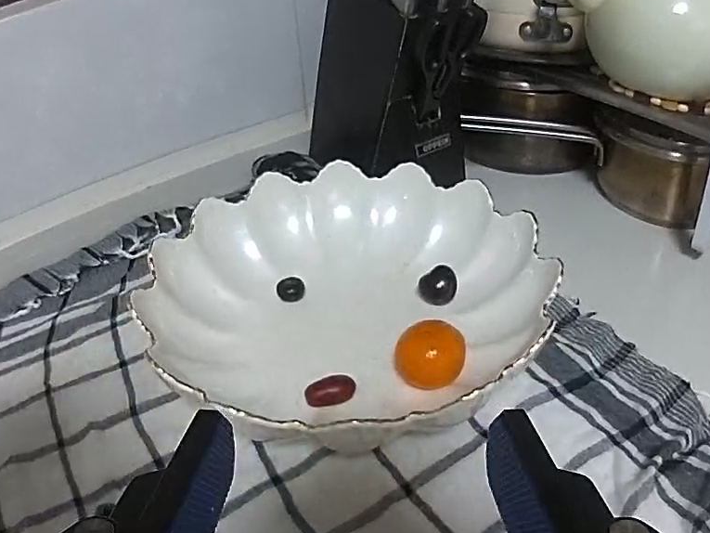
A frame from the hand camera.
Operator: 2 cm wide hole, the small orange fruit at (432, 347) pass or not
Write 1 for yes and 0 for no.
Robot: 0
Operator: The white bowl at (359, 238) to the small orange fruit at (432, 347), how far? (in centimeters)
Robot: Around 15.8 cm.
